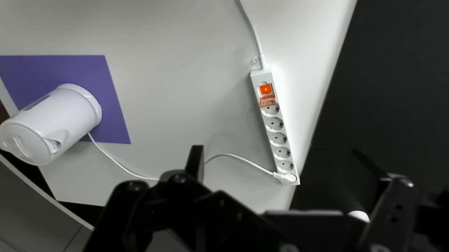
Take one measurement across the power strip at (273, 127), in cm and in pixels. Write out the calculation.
Actual span: about 4.5 cm
Opposite edges: (265, 130), (284, 125)
Span in pixels = sqrt((284 - 265)^2 + (130 - 125)^2) = 20 px
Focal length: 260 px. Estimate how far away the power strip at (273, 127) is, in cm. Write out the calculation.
Depth = focal length * actual span / span in pixels = 260 * 4.5 / 20 = 58.5 cm
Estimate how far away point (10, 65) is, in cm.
66.3
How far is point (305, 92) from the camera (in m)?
0.579
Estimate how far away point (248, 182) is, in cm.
75.6
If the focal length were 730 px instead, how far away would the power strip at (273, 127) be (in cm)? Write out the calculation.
Depth = focal length * actual span / span in pixels = 730 * 4.5 / 20 = 164.2 cm
